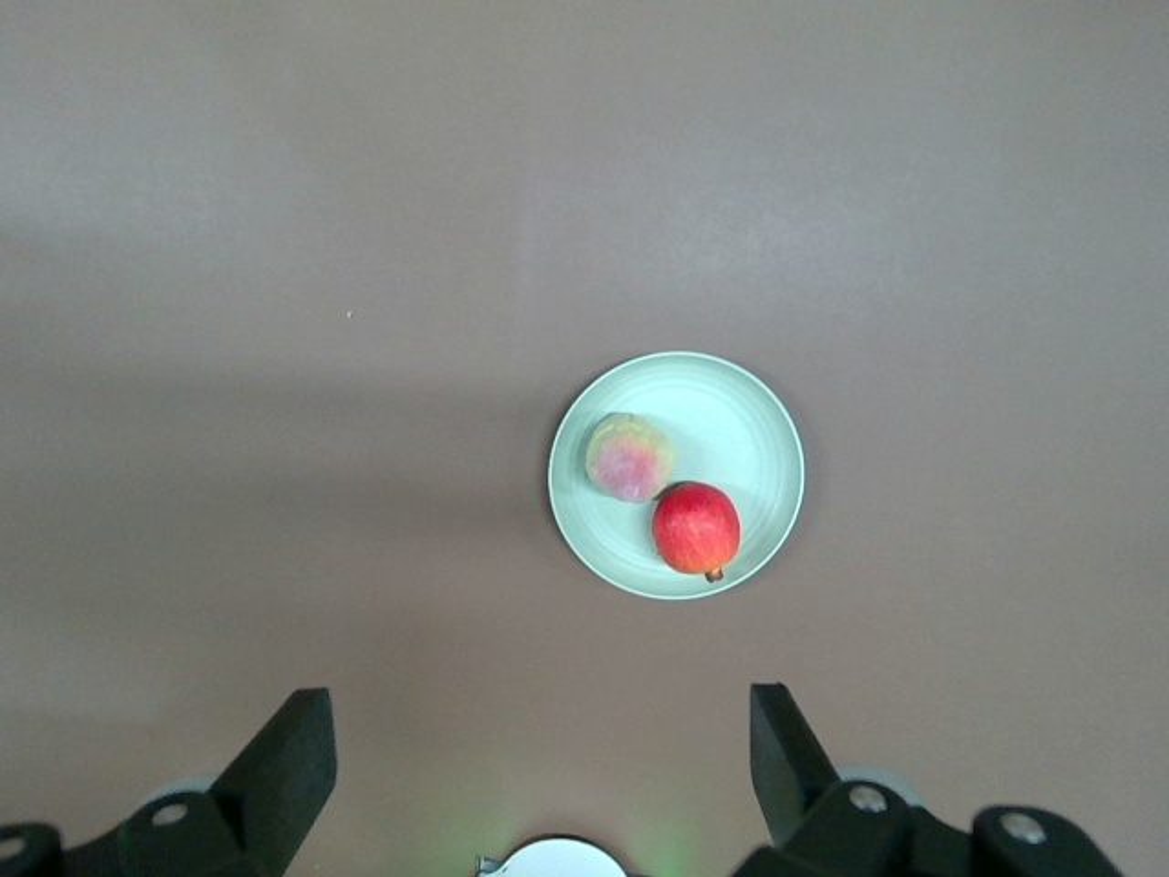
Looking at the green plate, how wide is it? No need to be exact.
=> 23 centimeters
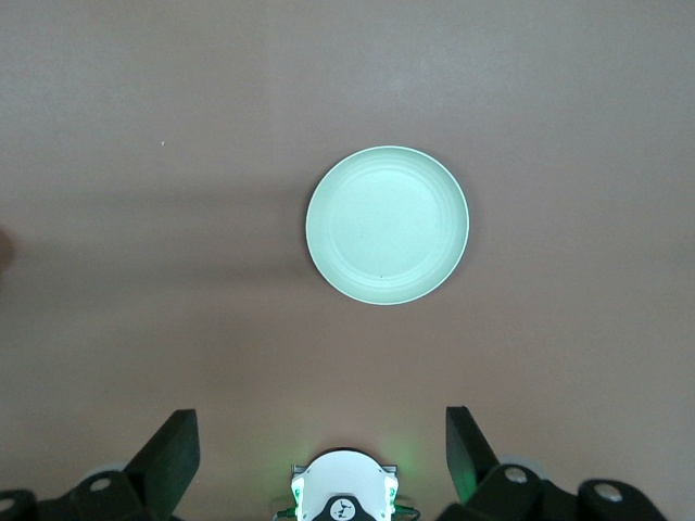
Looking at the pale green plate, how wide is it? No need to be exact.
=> 23 centimeters
